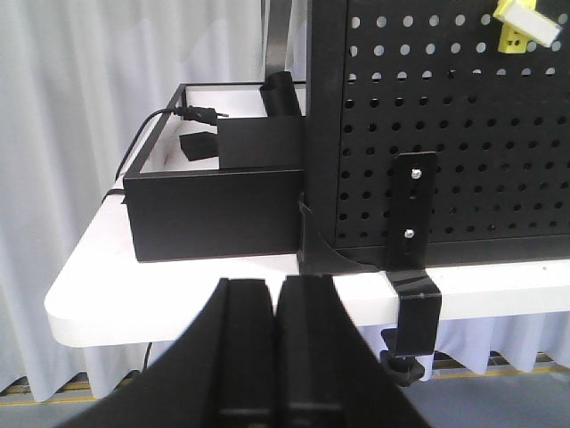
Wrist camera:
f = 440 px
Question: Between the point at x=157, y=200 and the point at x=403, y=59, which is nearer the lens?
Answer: The point at x=403, y=59 is closest.

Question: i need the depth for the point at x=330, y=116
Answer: The camera is 27.7 centimeters from the point at x=330, y=116.

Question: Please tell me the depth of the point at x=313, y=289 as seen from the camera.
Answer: 10.3 centimeters, roughly.

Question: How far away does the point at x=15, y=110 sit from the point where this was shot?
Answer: It's roughly 97.3 centimeters from the lens.

